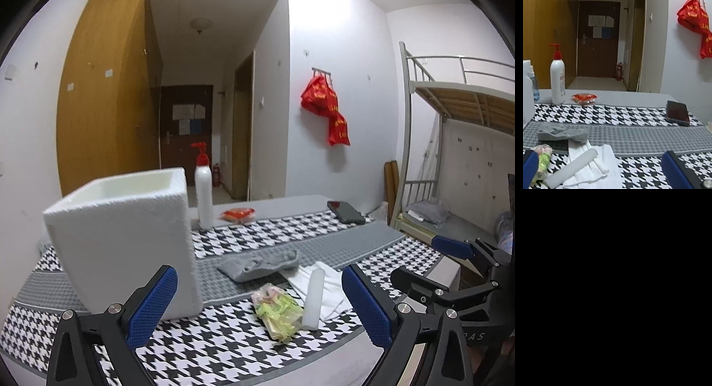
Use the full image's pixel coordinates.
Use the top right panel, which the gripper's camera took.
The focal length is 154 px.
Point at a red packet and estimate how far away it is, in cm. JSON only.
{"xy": [585, 98], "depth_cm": 50.4}
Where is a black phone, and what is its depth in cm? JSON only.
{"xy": [676, 113], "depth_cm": 44.9}
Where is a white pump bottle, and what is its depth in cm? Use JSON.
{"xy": [557, 79], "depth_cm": 46.7}
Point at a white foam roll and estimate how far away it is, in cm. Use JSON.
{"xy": [572, 169], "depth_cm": 24.0}
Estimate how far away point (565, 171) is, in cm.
23.4
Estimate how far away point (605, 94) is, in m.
0.611
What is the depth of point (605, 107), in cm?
49.7
